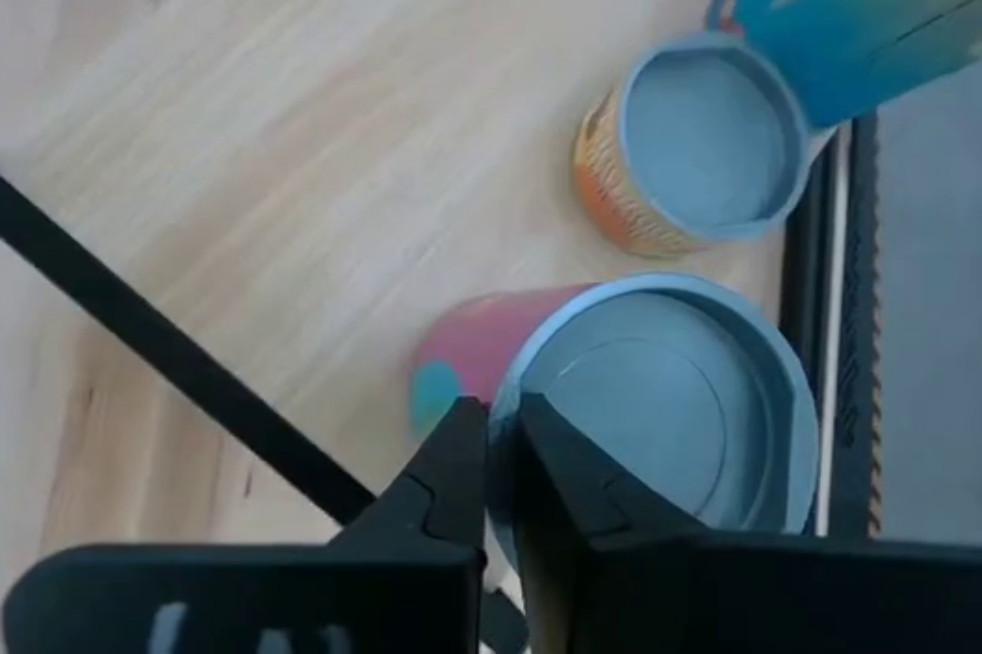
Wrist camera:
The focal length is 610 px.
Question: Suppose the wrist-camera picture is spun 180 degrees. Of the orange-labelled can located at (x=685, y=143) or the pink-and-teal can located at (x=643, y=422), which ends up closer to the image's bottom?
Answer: The orange-labelled can.

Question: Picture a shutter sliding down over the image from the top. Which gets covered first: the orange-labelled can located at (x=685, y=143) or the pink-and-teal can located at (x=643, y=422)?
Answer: The orange-labelled can.

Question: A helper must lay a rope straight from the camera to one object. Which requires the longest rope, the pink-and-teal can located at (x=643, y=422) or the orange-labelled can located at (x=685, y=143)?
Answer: The orange-labelled can.

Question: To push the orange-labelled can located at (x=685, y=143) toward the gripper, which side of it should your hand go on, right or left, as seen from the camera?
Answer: Right.

